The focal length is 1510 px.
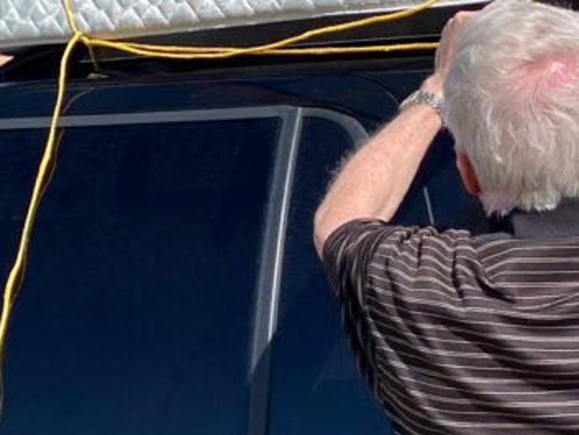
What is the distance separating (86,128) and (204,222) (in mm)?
292

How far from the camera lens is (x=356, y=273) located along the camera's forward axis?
5.73 ft

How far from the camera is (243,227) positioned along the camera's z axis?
7.19 ft

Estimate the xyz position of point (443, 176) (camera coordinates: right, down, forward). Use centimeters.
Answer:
(21, -6, 209)

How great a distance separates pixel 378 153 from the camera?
194 cm

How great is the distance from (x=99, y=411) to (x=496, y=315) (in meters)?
0.77

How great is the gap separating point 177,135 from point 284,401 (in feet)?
1.58

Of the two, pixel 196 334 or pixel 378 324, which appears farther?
pixel 196 334

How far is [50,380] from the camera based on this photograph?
88.6 inches

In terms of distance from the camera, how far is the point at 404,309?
1.68 meters

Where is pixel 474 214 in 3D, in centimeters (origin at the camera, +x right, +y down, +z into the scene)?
(25, 0, 203)

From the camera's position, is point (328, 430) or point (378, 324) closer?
point (378, 324)

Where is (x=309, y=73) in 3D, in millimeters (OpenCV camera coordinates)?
(29, -218, 2287)

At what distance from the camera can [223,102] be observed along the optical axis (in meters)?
2.30

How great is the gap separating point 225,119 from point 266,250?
241mm

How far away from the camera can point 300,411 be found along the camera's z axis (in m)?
2.04

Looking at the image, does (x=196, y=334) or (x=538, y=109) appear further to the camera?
(x=196, y=334)

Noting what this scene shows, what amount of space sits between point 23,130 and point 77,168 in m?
0.14

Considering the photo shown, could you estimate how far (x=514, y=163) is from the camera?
1690 millimetres

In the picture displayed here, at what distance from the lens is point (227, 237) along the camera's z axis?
220cm

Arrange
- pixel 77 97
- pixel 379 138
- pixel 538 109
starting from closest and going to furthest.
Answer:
pixel 538 109, pixel 379 138, pixel 77 97

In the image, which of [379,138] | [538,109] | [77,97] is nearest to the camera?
[538,109]

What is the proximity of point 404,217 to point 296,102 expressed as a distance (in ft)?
0.89
